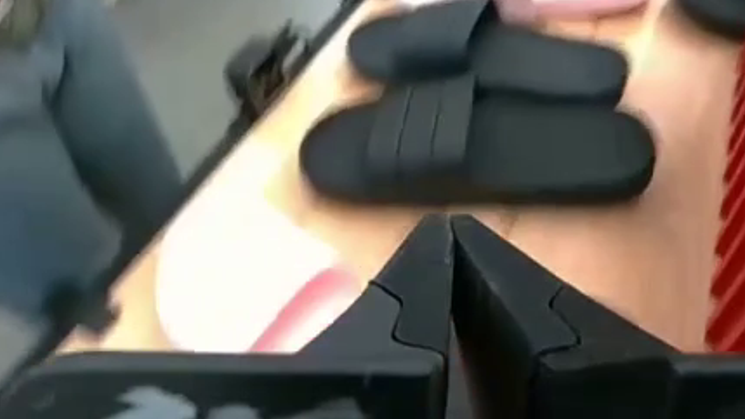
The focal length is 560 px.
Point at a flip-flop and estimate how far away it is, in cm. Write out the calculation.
Position in the image: (445, 145)
Edges: (304, 140), (652, 140)
Apparent size = 652 - 304 = 348 px
Real size ≈ 25.0 cm
Distance = focal length × real size / apparent size = 560 × 25.0 / 348 = 40.2 cm
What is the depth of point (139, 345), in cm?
36.4
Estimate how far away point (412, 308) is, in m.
0.066
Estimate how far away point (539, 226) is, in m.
0.394
